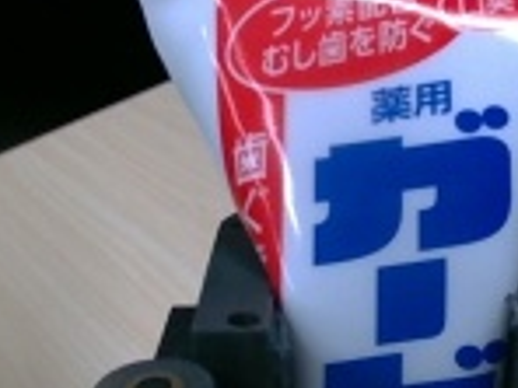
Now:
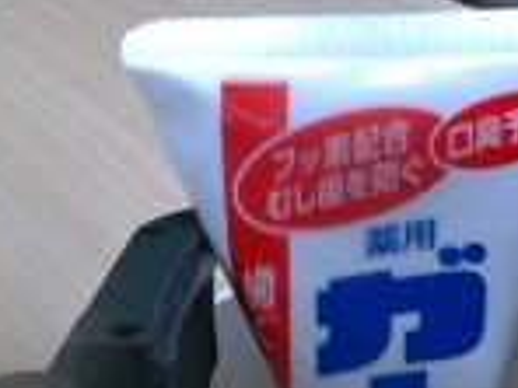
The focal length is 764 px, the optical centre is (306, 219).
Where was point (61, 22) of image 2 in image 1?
[106, 156]
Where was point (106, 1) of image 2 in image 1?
[142, 135]
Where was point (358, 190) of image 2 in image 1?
moved
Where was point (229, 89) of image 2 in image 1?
moved
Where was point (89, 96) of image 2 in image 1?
[136, 223]
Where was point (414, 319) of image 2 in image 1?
moved
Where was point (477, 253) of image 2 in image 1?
moved
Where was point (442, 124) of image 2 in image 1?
moved
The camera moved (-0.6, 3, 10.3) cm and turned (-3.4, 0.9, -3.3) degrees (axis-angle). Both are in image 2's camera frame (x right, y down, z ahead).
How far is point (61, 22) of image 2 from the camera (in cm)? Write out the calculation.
Same point in image 1: (106, 156)
Lens distortion: small
Corrected for the turn = (106, 156) rotated by (3.4, -0.9, 3.3) degrees = (97, 98)
Shift in y = 98 − 22 = 76 px
Pixels from centre = 98 − 219 = -121 px
Depth = (focal length × move down − pixels from centre × move ahead) ÷ shift = (764 × 3 − (-121) × 10.3) ÷ 76 = (2292 − (-1246.3)) ÷ 76 = 3538.3 ÷ 76 = 46.6 cm
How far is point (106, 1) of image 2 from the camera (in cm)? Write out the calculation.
Same point in image 1: (142, 135)
Lens distortion: small
Corrected for the turn = (142, 135) rotated by (3.4, -0.9, 3.3) degrees = (134, 79)
Shift in y = 79 − 1 = 78 px
Pixels from centre = 79 − 219 = -140 px
Depth = (focal length × move down − pixels from centre × move ahead) ÷ shift = (764 × 3 − (-140) × 10.3) ÷ 78 = (2292 − (-1442)) ÷ 78 = 3734 ÷ 78 = 47.9 cm
